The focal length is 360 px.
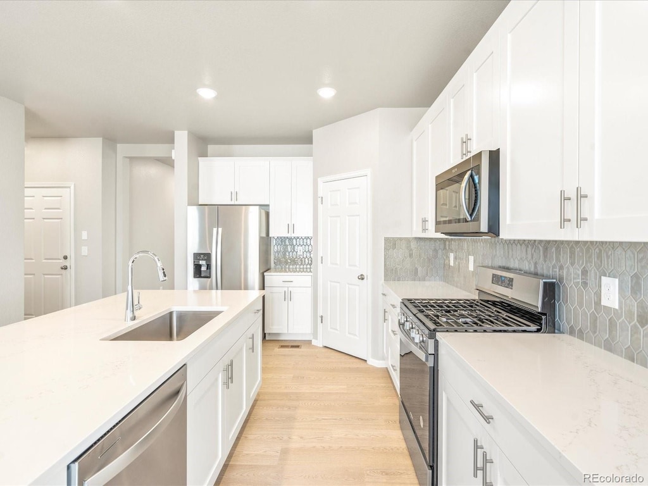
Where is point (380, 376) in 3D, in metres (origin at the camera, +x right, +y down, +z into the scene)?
(0.53, 1.26, 3.40)

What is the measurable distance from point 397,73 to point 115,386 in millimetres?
2855

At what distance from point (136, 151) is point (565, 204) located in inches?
220

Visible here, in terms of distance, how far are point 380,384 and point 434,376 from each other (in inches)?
65.7

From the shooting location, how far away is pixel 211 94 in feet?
11.0

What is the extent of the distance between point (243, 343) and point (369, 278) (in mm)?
1752

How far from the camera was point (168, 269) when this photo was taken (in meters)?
6.34

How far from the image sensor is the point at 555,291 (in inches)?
68.7

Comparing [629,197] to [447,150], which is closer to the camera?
[629,197]

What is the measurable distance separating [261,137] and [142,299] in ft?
9.76

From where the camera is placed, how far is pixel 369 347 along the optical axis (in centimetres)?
374

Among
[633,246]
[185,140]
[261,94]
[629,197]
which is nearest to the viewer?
[629,197]

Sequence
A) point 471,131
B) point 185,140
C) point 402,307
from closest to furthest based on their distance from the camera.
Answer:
point 471,131
point 402,307
point 185,140

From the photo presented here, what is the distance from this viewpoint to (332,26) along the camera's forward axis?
227 cm

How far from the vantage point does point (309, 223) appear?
475 centimetres

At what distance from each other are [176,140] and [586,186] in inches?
179

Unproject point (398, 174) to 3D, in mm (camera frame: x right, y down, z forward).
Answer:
(761, -703, 3705)

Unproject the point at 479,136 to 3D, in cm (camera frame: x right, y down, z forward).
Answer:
(80, -55, 187)

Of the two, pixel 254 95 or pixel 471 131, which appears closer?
pixel 471 131

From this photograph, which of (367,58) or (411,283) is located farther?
(411,283)

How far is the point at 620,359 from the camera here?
131 cm

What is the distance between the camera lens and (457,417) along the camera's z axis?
4.65ft

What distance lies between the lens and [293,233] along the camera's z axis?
4.75m
